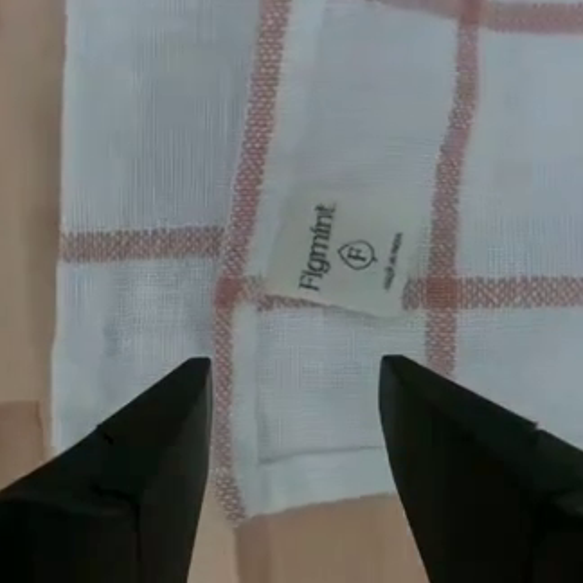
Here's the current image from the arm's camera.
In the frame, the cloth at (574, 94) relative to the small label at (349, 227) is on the right.
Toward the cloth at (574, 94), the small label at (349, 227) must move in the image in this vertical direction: up.
